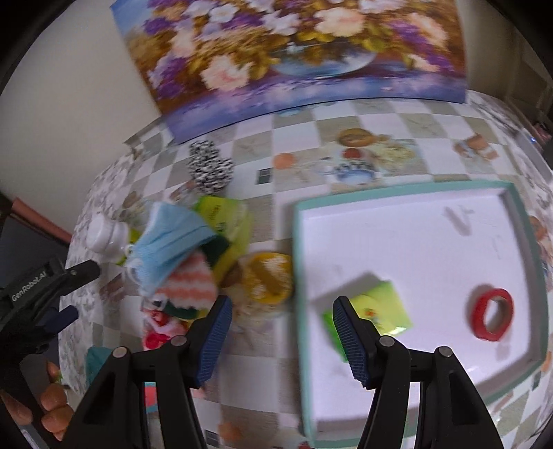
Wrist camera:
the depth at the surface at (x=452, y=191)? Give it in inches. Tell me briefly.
Measured from the camera, the surface at (x=452, y=191) is 6.9 in away.
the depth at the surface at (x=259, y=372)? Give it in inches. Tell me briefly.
Measured from the camera, the surface at (x=259, y=372) is 7.2 in away.
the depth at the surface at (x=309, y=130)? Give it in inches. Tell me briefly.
Measured from the camera, the surface at (x=309, y=130) is 10.9 in away.
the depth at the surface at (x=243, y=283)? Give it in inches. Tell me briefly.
Measured from the camera, the surface at (x=243, y=283) is 8.8 in away.
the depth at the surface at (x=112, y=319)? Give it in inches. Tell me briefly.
Measured from the camera, the surface at (x=112, y=319) is 10.4 in away.
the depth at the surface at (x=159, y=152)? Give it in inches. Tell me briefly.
Measured from the camera, the surface at (x=159, y=152) is 15.4 in away.
